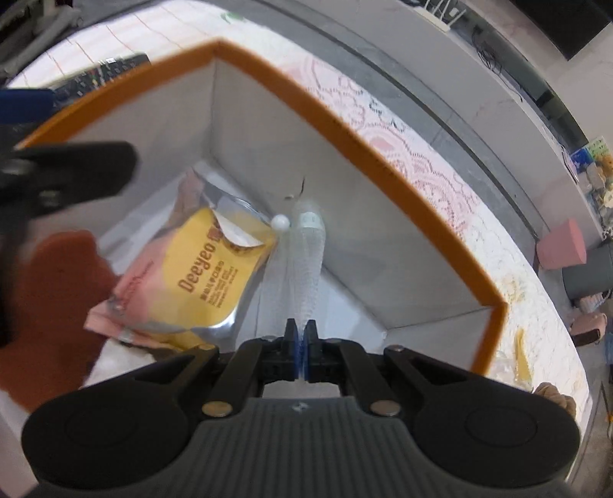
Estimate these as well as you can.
<question>What distance separates the spot at <228, 101> from the camera?
[1] 5.7 inches [2] 3.0 inches</question>
<answer>1</answer>
<question>what depth is the spot at <354, 244> at
[1] 3.9 inches [2] 6.4 inches</question>
<answer>2</answer>
<question>The spot at <375, 245> is how far from the camera?
[1] 3.6 inches [2] 5.9 inches</question>
<answer>2</answer>
<question>Tell me the distance between the camera and the spot at <526, 166>.
[1] 78.2 inches [2] 41.8 inches [3] 146.3 inches [4] 273.7 inches</question>
<answer>2</answer>
<question>How far is it from the spot at <375, 245> over to the spot at <484, 162>?
[1] 103.3 inches [2] 51.4 inches [3] 25.6 inches [4] 207.3 inches</question>
<answer>2</answer>
<question>For this image, determine the depth of the spot at <484, 162>.
[1] 30.2 inches [2] 42.7 inches</question>
<answer>2</answer>
<question>which is deeper the spot at <187, 105> or the spot at <436, 35>
[1] the spot at <187, 105> [2] the spot at <436, 35></question>
<answer>2</answer>
